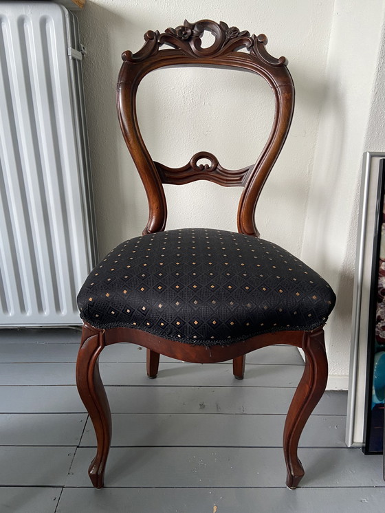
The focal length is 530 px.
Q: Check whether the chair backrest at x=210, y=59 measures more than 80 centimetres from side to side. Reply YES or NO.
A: NO.
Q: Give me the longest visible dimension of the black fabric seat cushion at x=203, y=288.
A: 43.8 centimetres.
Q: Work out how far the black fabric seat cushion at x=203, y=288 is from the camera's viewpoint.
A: 91.4 centimetres.
